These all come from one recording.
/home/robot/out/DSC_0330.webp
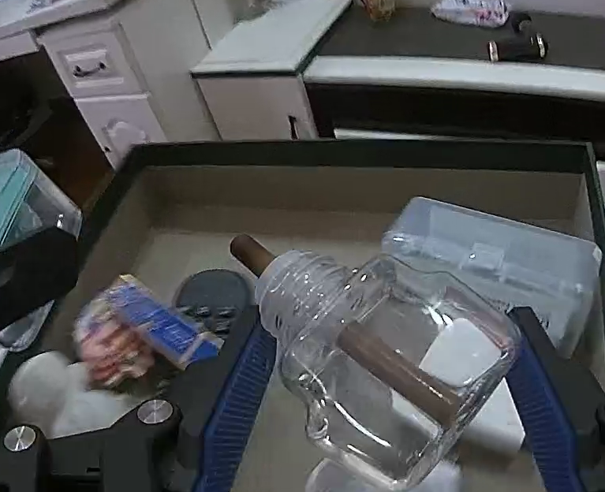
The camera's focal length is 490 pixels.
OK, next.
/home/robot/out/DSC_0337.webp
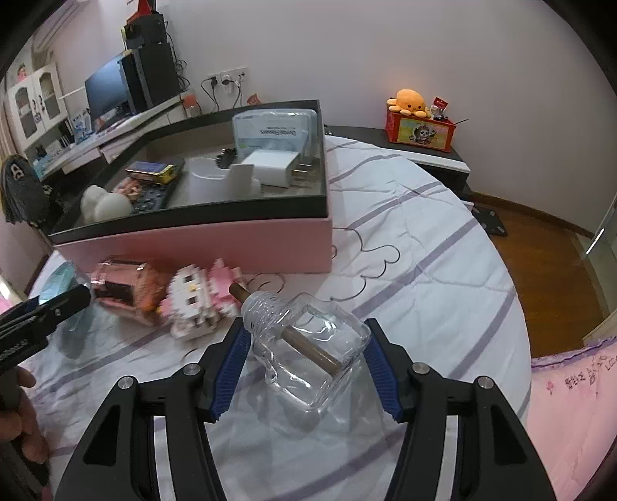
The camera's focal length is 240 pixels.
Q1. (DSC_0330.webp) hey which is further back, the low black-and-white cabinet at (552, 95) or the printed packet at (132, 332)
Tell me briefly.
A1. Looks like the low black-and-white cabinet.

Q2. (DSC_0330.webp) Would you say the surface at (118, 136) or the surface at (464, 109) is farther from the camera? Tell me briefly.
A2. It would be the surface at (118, 136).

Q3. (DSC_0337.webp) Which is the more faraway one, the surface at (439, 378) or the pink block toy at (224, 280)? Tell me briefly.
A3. Probably the pink block toy at (224, 280).

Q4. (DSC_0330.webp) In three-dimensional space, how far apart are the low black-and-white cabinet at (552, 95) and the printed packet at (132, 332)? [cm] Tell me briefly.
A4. Roughly 87.0 cm in a straight line.

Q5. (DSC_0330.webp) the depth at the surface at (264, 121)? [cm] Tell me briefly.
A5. I'd estimate 119.2 cm.

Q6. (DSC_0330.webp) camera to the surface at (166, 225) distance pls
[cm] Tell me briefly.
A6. The depth is 33.3 cm.

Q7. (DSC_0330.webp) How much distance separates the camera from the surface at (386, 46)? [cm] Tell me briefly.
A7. About 104.3 cm.

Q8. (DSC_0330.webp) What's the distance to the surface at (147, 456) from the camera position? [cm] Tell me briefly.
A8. Close to 7.3 cm.

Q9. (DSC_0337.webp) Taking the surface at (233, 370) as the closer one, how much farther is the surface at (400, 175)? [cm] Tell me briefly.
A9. Roughly 14.1 cm.

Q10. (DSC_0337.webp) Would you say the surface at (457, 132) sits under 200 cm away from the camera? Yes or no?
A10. yes

